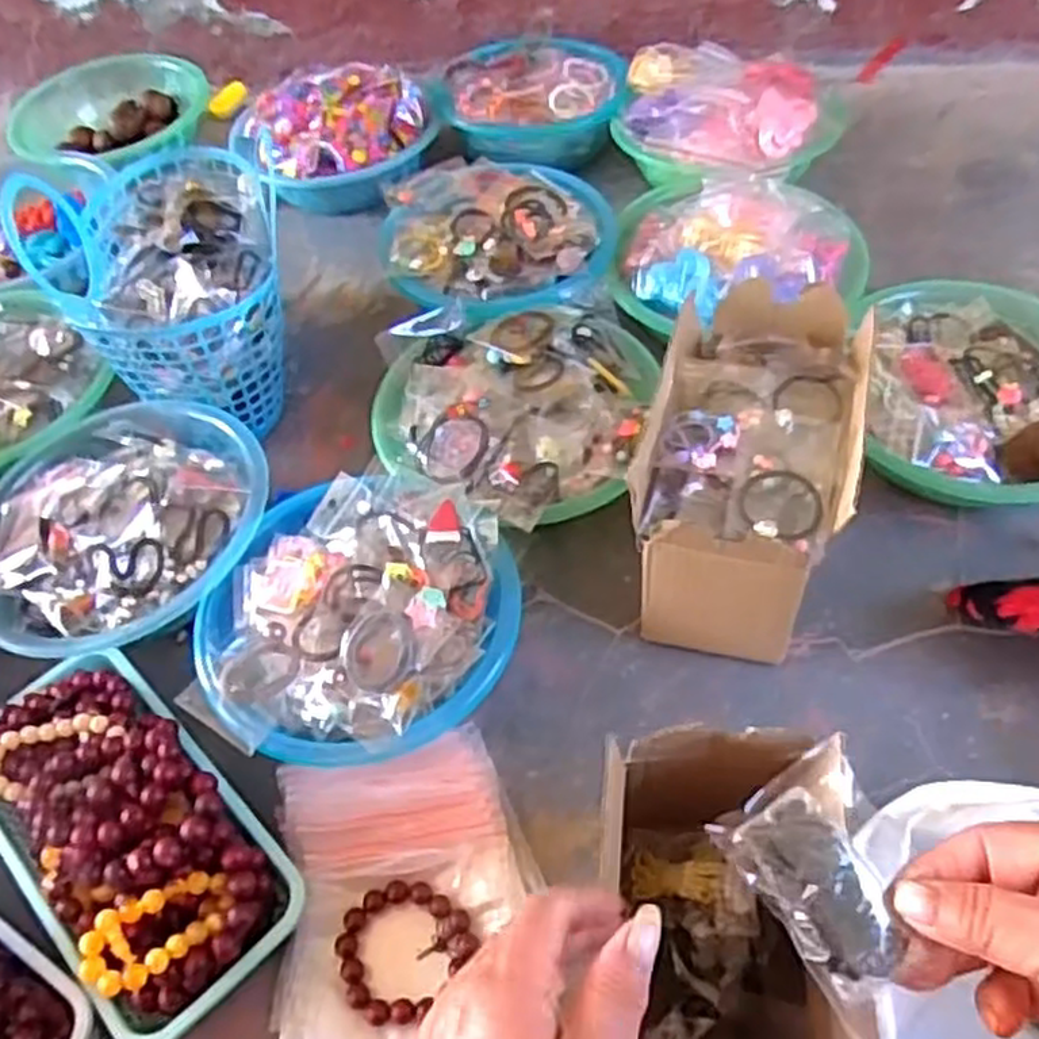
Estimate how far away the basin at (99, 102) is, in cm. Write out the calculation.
Edges: (7, 145), (209, 81)
Physical size: about 25.8 cm
Size in the image = sqrt((209 - 7)^2 + (145 - 81)^2) = 212 px
Focal length: about 910 px
Distance = focal length * physical size / size in the image = 910 * 25.8 / 212 = 110.7 cm
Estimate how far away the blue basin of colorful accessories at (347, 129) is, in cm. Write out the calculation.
Edges: (229, 133), (439, 133)
Physical size: about 23.7 cm
Size in the image = 439 - 229 = 210 px
Distance = focal length * physical size / size in the image = 910 * 23.7 / 210 = 102.7 cm
